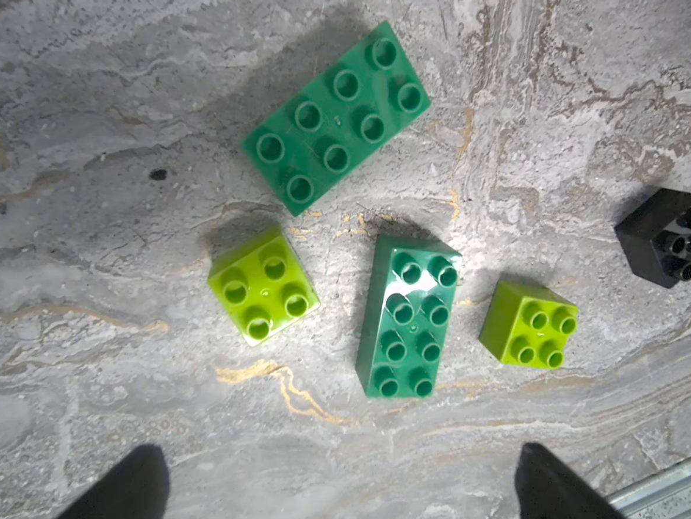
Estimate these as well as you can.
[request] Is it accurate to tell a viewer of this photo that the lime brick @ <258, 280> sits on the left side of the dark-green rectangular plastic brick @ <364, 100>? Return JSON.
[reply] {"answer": "yes"}
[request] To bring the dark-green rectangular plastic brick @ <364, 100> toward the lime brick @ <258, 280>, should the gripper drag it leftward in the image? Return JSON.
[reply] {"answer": "yes"}
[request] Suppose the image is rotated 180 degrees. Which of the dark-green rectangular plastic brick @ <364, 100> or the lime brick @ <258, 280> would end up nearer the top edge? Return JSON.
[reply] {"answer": "the lime brick"}
